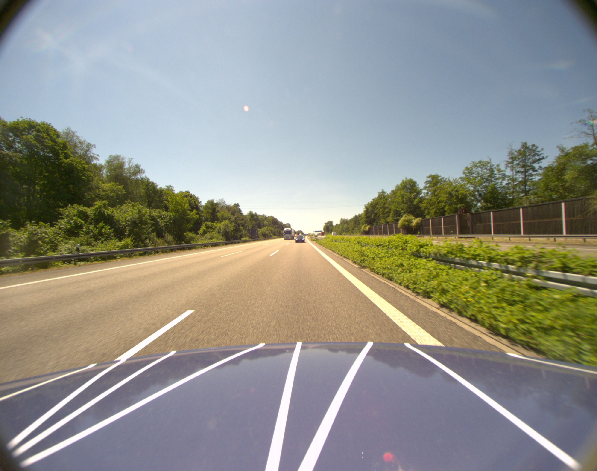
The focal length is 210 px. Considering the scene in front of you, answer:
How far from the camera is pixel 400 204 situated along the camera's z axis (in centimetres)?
5171

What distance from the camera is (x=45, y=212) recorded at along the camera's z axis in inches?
1133

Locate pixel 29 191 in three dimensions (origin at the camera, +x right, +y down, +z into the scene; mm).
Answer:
(-39331, -6767, 30514)

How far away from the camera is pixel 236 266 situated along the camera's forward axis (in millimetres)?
11476

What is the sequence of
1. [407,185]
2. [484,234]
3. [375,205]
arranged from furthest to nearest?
[375,205]
[407,185]
[484,234]

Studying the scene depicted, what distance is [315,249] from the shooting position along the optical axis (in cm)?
2206

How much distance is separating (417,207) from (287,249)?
41.3 metres

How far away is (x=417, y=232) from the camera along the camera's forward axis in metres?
45.4

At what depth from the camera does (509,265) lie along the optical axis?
4365mm

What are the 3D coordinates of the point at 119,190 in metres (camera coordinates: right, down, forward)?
(-35.79, -9.42, 41.66)

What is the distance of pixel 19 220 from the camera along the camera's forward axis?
27.1 meters

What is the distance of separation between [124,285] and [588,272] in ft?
38.2

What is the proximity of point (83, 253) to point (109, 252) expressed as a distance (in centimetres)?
159

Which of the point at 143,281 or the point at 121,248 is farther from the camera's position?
the point at 121,248

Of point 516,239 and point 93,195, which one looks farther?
point 93,195

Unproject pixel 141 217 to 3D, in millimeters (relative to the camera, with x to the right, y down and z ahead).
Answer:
(-15984, -2016, 21144)

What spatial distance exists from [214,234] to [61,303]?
37372mm

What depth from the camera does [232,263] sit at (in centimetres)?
1264

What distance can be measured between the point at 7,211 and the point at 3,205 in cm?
141

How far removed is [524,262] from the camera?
4153mm

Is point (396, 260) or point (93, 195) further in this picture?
point (93, 195)

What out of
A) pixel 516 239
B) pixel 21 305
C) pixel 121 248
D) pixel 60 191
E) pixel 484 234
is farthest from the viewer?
pixel 60 191

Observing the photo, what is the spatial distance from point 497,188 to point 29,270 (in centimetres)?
5023
